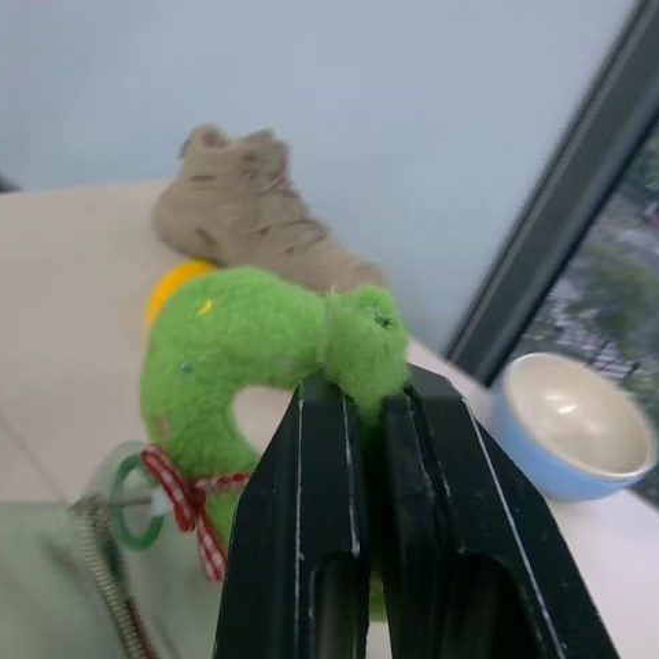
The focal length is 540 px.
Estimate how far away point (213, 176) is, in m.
0.488
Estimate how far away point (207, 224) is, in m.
0.495
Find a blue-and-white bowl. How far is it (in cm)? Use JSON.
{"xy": [571, 427], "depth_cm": 46.3}
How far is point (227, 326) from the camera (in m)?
0.107
